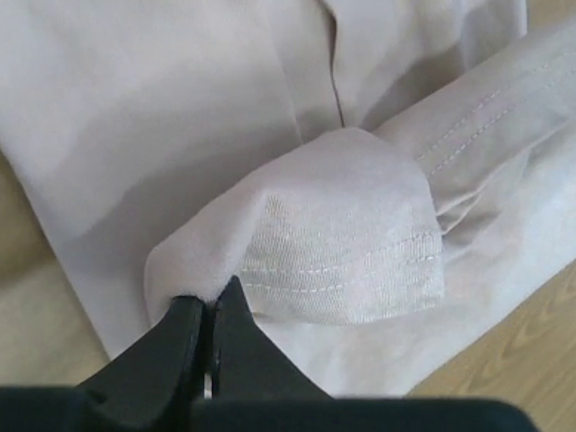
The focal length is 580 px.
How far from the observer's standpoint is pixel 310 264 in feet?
0.50

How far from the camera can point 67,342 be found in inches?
7.12

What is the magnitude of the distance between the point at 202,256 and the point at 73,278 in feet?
0.21

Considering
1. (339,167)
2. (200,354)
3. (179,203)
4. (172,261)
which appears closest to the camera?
(200,354)

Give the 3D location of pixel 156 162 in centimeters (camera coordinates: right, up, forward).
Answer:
(-4.2, 1.7, 18.1)

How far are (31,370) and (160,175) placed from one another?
7.4cm

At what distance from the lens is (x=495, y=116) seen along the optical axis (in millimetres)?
195

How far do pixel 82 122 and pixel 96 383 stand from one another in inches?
4.21

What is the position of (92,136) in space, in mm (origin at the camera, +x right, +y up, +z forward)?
(-58, 24, 168)

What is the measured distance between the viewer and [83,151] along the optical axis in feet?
0.55

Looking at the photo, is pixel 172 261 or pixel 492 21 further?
pixel 492 21

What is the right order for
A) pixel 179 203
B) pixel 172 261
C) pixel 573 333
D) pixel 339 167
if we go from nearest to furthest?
pixel 172 261, pixel 339 167, pixel 179 203, pixel 573 333

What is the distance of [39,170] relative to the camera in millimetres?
162

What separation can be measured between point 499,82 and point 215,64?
3.69 inches

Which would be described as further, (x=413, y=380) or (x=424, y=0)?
(x=413, y=380)

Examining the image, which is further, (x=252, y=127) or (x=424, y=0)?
(x=424, y=0)

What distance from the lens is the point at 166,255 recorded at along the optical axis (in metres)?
0.14

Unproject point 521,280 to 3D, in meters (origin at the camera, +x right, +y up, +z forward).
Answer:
(0.097, -0.027, 0.251)

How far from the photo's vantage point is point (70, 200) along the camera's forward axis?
0.552ft

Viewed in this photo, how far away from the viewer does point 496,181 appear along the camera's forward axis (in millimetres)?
204

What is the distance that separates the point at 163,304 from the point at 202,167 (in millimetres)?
64

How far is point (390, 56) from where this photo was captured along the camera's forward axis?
0.22 meters
